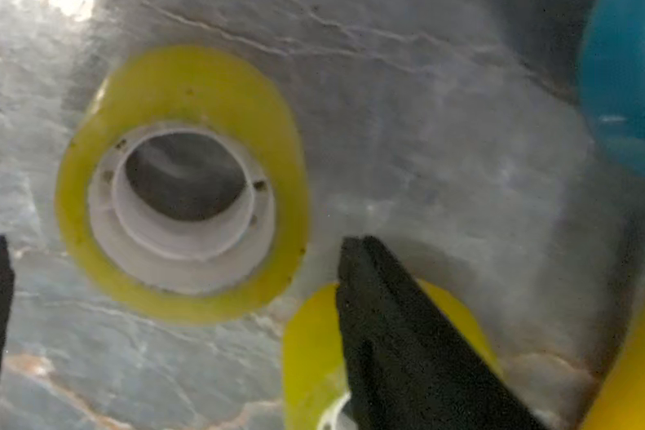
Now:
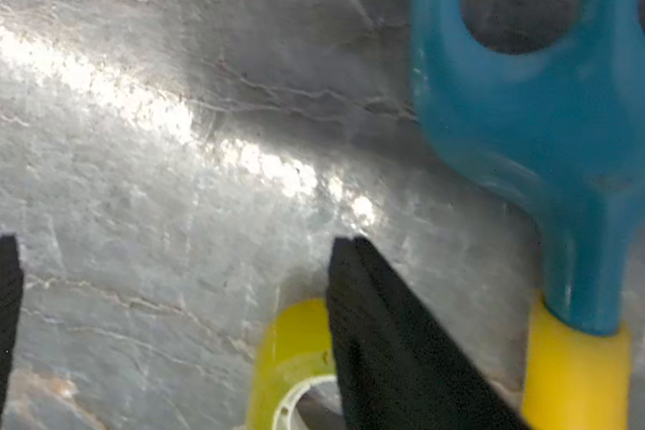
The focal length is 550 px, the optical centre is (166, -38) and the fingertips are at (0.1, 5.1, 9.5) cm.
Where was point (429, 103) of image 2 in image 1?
[597, 60]
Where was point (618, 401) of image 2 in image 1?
out of view
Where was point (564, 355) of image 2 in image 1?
out of view
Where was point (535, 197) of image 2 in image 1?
out of view
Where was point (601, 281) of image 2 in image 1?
out of view
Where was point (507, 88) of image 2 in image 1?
out of view
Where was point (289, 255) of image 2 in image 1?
[340, 227]
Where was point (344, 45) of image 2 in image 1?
out of view
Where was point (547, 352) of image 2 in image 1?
out of view
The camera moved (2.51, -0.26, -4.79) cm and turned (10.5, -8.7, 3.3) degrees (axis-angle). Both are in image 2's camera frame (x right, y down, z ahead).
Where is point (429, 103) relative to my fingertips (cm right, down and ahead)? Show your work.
Same point in image 1: (597, 60)
Lens distortion: small
Corrected for the turn = (597, 60) rotated by (-10.5, 8.7, -3.3) degrees = (790, 160)
Parallax in x = 790 - 429 = 361 px
Pixels from centre = 790 - 166 = 624 px
Depth = (focal length × move right - pixels from centre × move ahead) / parallax = (550 × 2.51 - 624 × (-4.79)) / 361 = (1380.5 - (-2988.96)) / 361 = 4369.46 / 361 = 12.1 cm
Right of the camera ≈ 5.8 cm
Down from the camera ≈ 2.9 cm
Offset = (right, down, depth) - fingertips = (5.8, 2.9, 12.1) - (0.1, 5.1, 9.5) = (5.7, -2.2, 2.6) cm
Between the fingers? no
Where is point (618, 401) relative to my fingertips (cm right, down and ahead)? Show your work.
Same point in image 1: out of view, so can't triangulate
Depth by eye ≈ 11.3 cm
Right of the camera ≈ 9.3 cm
Down from the camera ≈ 8.5 cm
Offset = (right, down, depth) - fingertips = (9.3, 8.5, 11.3) - (0.1, 5.1, 9.5) = (9.2, 3.4, 1.8) cm
Between the fingers? no
